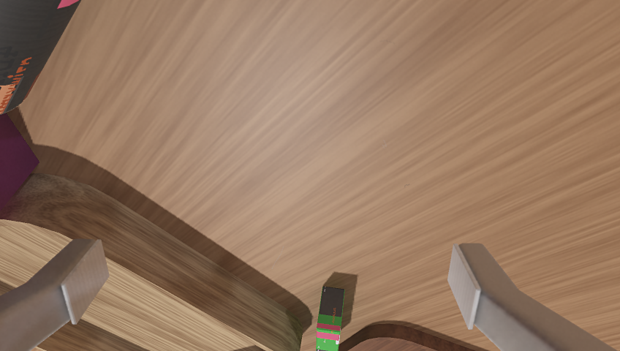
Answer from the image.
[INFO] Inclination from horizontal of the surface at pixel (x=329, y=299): 90°
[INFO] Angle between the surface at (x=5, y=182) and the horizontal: 90°
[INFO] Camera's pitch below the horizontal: 43°
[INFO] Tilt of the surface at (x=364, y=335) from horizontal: 90°
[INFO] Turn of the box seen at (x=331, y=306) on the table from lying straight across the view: 90°
